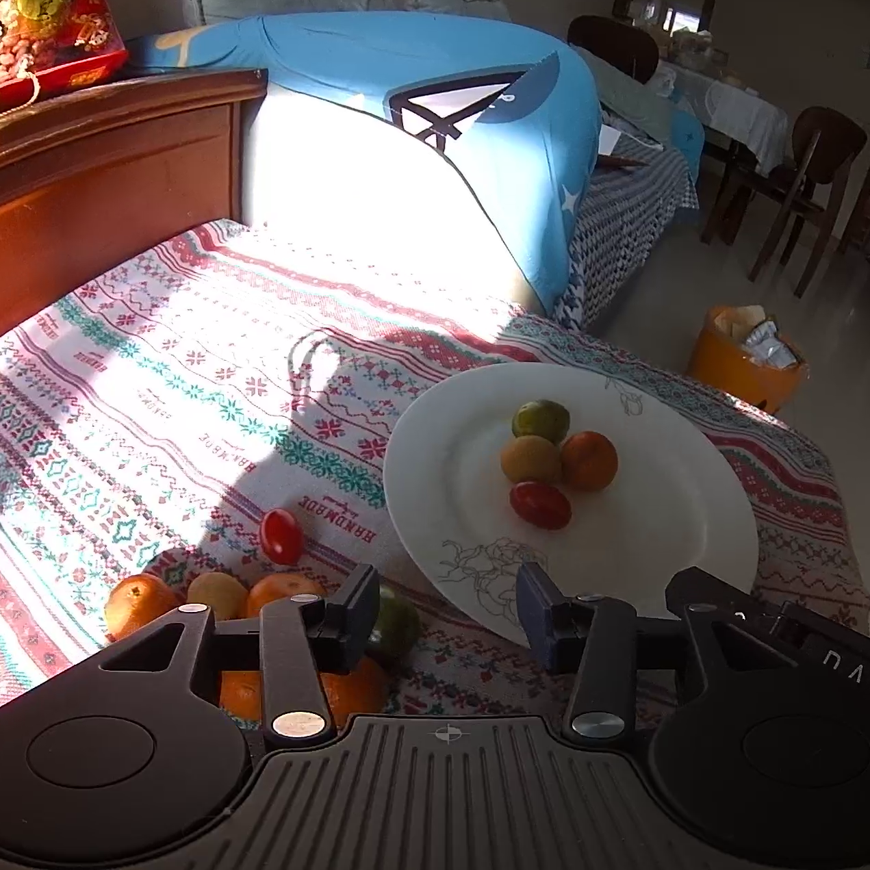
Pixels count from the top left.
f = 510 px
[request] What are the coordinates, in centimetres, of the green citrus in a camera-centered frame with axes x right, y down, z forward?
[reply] (4.7, -1.9, 26.7)
